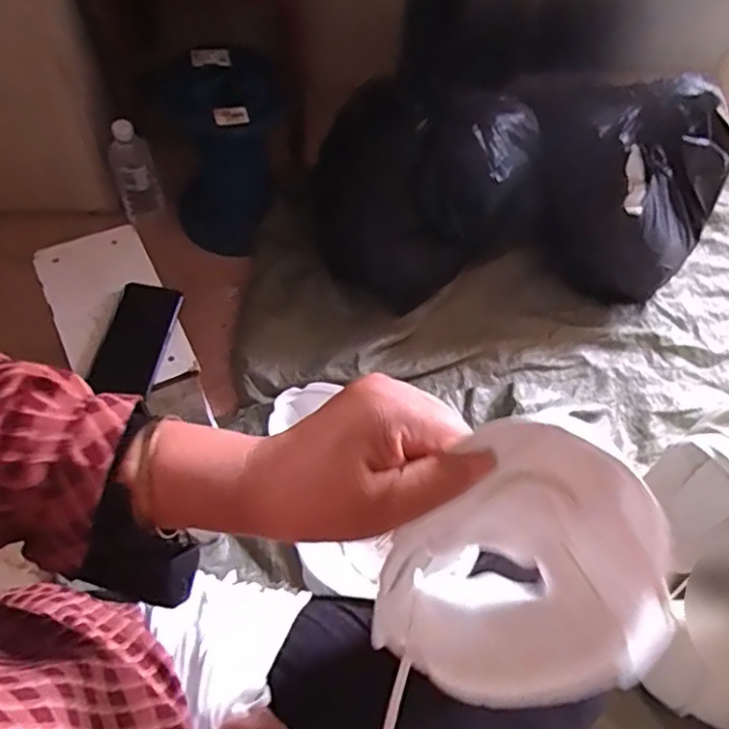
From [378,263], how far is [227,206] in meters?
0.291

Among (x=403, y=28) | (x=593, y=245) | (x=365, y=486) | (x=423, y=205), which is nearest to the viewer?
(x=365, y=486)

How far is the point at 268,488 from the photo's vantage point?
293 millimetres

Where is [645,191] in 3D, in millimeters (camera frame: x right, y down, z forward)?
(469, -288, 1050)

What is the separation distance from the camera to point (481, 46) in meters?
1.214

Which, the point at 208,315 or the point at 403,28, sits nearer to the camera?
the point at 208,315

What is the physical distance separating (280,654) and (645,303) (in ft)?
3.368

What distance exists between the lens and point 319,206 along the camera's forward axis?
102.2cm

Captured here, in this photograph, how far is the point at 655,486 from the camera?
992 mm

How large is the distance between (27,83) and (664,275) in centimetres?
125.7

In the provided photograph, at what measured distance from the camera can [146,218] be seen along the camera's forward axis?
1132 mm

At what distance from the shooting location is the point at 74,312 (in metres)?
0.836

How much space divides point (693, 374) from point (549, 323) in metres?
0.280

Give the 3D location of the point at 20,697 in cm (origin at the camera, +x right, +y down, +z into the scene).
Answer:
(-13.4, 13.0, 24.4)

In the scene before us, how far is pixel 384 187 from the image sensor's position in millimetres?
994

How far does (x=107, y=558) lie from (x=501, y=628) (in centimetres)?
25.6

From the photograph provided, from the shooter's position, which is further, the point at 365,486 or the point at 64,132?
the point at 64,132

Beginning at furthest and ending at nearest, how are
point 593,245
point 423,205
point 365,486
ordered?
point 593,245 → point 423,205 → point 365,486

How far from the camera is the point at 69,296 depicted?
2.770ft

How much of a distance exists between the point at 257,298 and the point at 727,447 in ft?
2.544

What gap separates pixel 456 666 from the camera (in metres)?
0.407

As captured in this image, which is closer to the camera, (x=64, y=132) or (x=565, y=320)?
(x=565, y=320)

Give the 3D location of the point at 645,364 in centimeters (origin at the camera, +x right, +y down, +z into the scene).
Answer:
(51.2, 0.1, 114.6)
